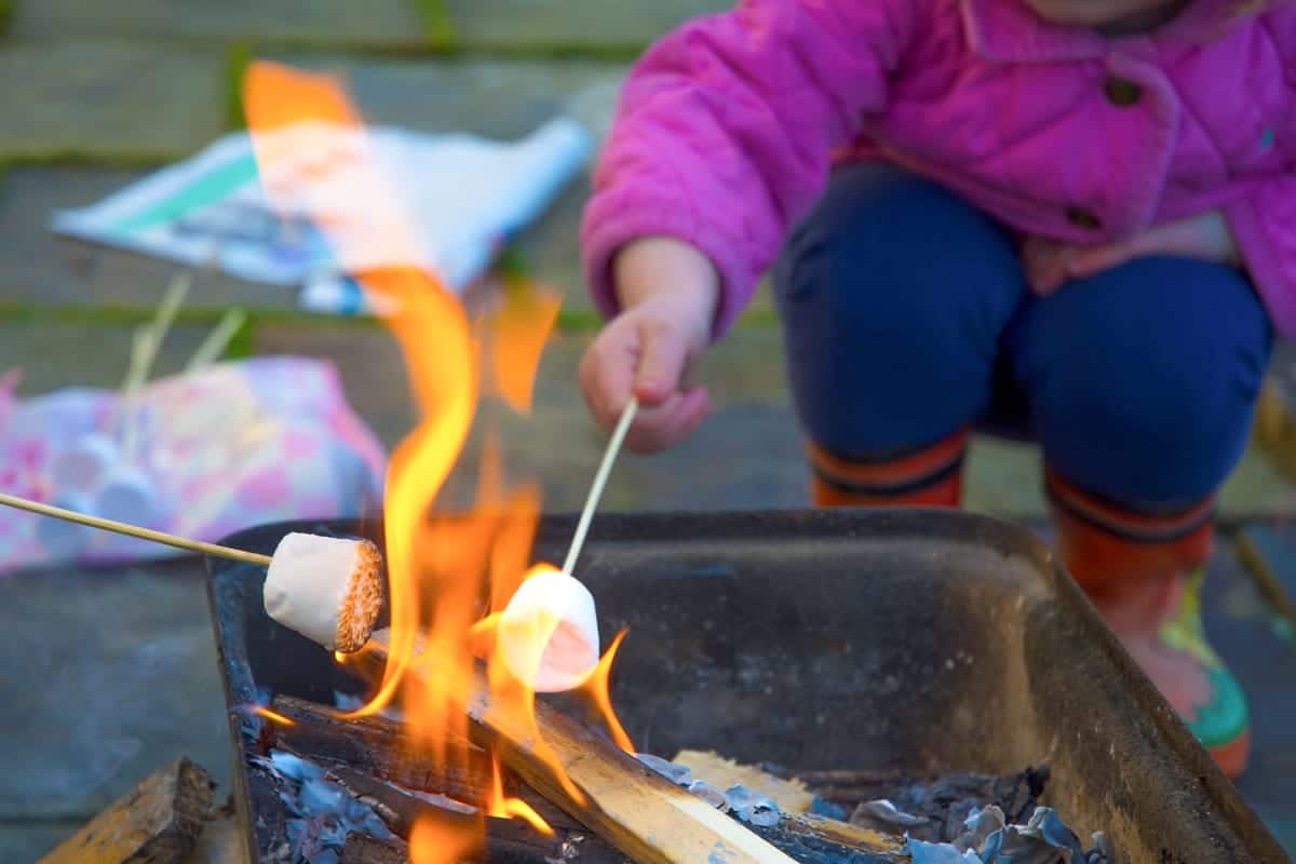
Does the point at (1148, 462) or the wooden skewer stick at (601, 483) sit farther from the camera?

The point at (1148, 462).

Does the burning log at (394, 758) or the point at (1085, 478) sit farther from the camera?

The point at (1085, 478).

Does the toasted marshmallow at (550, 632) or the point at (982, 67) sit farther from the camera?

The point at (982, 67).

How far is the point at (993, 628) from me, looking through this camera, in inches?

29.3 inches.

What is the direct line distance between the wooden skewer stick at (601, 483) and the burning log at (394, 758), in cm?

10.9 centimetres.

